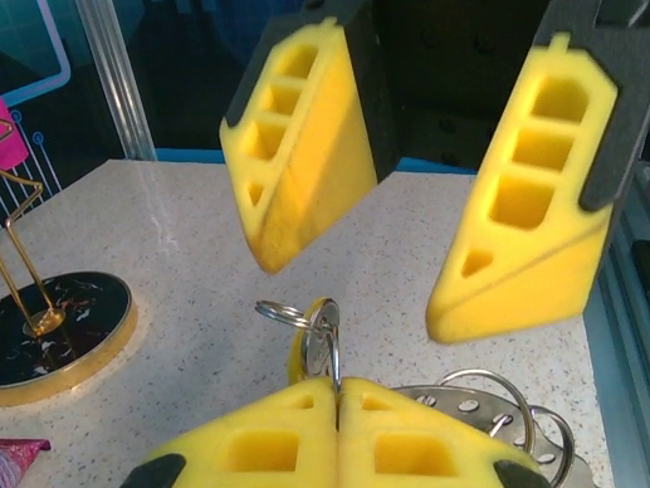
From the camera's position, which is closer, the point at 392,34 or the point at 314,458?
the point at 314,458

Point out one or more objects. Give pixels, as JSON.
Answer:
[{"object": "keyring", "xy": [336, 347]}]

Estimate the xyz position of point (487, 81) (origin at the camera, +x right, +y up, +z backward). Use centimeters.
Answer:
(4.6, 4.7, -13.7)

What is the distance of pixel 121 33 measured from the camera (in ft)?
2.527

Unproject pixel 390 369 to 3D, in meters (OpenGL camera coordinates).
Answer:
(0.052, -0.099, -0.391)

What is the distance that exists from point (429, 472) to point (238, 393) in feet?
1.102

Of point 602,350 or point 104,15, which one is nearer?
point 602,350

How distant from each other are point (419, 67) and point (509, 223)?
0.067 m

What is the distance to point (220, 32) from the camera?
724 millimetres

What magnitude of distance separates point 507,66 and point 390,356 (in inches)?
11.98

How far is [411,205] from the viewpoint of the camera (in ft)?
1.969

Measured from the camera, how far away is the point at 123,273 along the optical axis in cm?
53.9

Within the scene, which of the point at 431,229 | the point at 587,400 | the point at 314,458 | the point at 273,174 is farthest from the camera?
the point at 431,229

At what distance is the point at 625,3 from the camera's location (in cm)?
9.7

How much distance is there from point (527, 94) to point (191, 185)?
2.165 ft

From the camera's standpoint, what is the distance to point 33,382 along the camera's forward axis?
392mm

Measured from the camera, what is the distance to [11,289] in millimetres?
410

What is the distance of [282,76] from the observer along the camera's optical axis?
128mm
